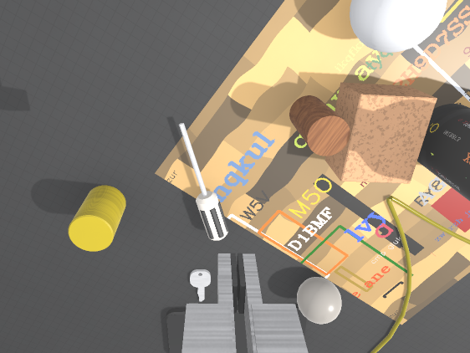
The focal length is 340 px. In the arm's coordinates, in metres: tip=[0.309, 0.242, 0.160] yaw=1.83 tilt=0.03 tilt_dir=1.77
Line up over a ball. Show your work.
Ball: at (398, 5)
Where the gripper would land: (220, 135)
Offset right in the image ≈ 0.100 m
Offset up in the image ≈ 0.103 m
Image right, in the arm's axes = (cos(yaw), sin(yaw)) = (cos(1.83), sin(1.83)) = (-0.256, 0.967)
Image up, in the arm's axes = (-sin(yaw), cos(yaw)) = (-0.967, -0.256)
Move = offset right · image right + offset up · image up = 0.100 · (-0.256, 0.967) + 0.103 · (-0.967, -0.256) = (-0.125, 0.070) m
Target = tip + move = (0.309, 0.242) + (-0.125, 0.070) = (0.184, 0.312) m
Distance to move = √((-0.125)² + 0.070²) = 0.143 m
Lined up before moving (within 0.02 m)? 0.143 ≥ 0.02, so no
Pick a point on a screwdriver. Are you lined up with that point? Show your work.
Screwdriver: at (206, 200)
Where the gripper would land: (220, 135)
Offset right in the image ≈ -0.011 m
Offset up in the image ≈ -0.053 m
Image right, in the arm's axes = (cos(yaw), sin(yaw)) = (cos(1.83), sin(1.83)) = (-0.256, 0.967)
Image up, in the arm's axes = (-sin(yaw), cos(yaw)) = (-0.967, -0.256)
Move = offset right · image right + offset up · image up = -0.011 · (-0.256, 0.967) + (-0.053) · (-0.967, -0.256) = (0.054, 0.003) m
Target = tip + move = (0.309, 0.242) + (0.054, 0.003) = (0.363, 0.245) m
Distance to move = √(0.054² + 0.003²) = 0.054 m
Lined up (within 0.02 m)? 0.054 ≥ 0.02, so no
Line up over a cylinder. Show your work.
Cylinder: at (319, 125)
Where the gripper would land: (220, 135)
Offset right in the image ≈ 0.064 m
Offset up in the image ≈ 0.027 m
Image right, in the arm's axes = (cos(yaw), sin(yaw)) = (cos(1.83), sin(1.83)) = (-0.256, 0.967)
Image up, in the arm's axes = (-sin(yaw), cos(yaw)) = (-0.967, -0.256)
Move = offset right · image right + offset up · image up = 0.064 · (-0.256, 0.967) + 0.027 · (-0.967, -0.256) = (-0.042, 0.055) m
Target = tip + move = (0.309, 0.242) + (-0.042, 0.055) = (0.267, 0.297) m
Distance to move = √((-0.042)² + 0.055²) = 0.069 m
Lined up before moving (within 0.02 m)? 0.069 ≥ 0.02, so no
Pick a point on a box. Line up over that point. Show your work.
Box: at (380, 131)
Where the gripper would land: (220, 135)
Offset right in the image ≈ 0.115 m
Offset up in the image ≈ 0.019 m
Image right, in the arm's axes = (cos(yaw), sin(yaw)) = (cos(1.83), sin(1.83)) = (-0.256, 0.967)
Image up, in the arm's axes = (-sin(yaw), cos(yaw)) = (-0.967, -0.256)
Move = offset right · image right + offset up · image up = 0.115 · (-0.256, 0.967) + 0.019 · (-0.967, -0.256) = (-0.048, 0.106) m
Target = tip + move = (0.309, 0.242) + (-0.048, 0.106) = (0.261, 0.348) m
Distance to move = √((-0.048)² + 0.106²) = 0.116 m
Lined up before moving (within 0.02 m)? 0.116 ≥ 0.02, so no
